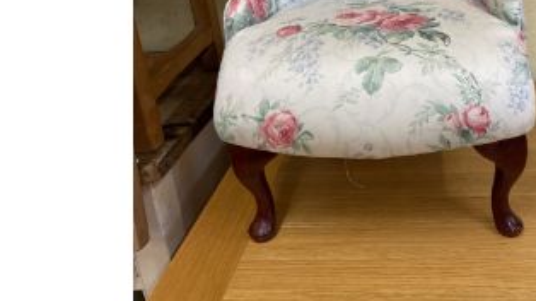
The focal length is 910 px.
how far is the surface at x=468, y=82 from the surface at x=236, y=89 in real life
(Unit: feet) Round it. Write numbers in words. one foot
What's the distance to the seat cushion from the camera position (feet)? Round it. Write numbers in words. four feet
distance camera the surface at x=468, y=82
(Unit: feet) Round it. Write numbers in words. four feet
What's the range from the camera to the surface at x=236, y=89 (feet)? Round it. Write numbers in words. four feet
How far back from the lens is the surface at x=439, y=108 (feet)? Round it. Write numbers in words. four feet
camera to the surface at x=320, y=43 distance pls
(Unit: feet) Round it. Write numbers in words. four feet
